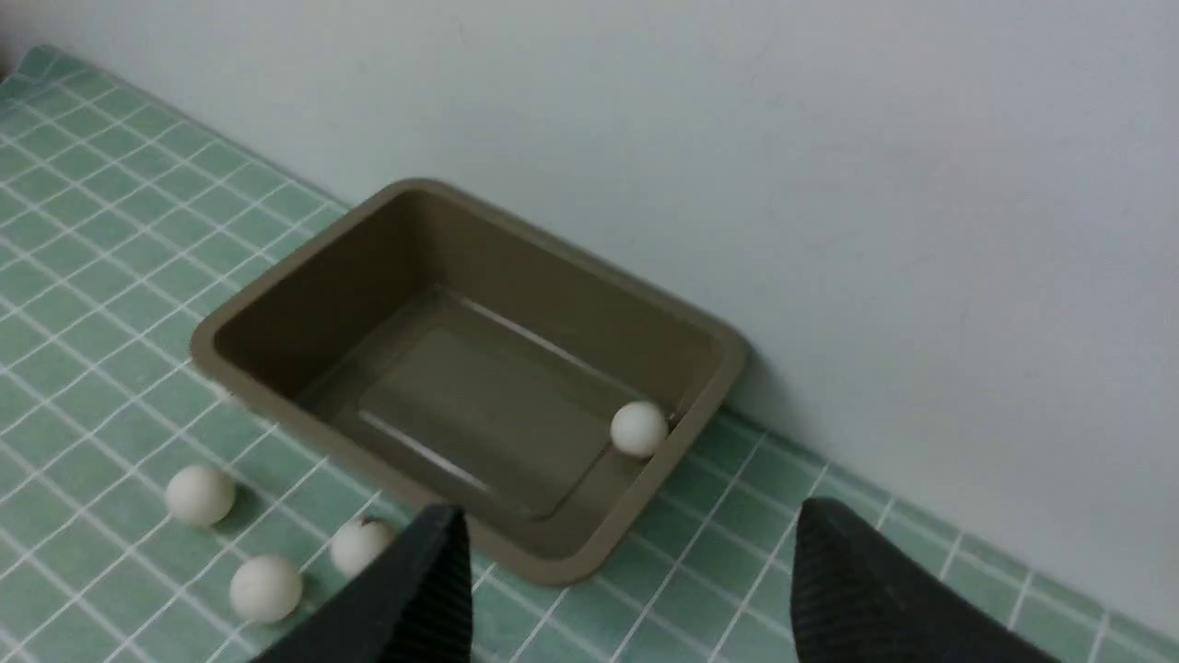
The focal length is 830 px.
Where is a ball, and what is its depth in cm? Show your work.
Pixel: (640, 422)
Endpoints: (620, 452), (656, 405)
Apparent size = sqrt((656 - 620)**2 + (452 - 405)**2) = 59 px
Physical size ~ 4.1 cm
Depth = focal length * physical size / apparent size = 830 * 4.1 / 59 = 57.7 cm
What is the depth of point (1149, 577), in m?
0.499
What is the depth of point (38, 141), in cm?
77.6
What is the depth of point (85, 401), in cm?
60.0
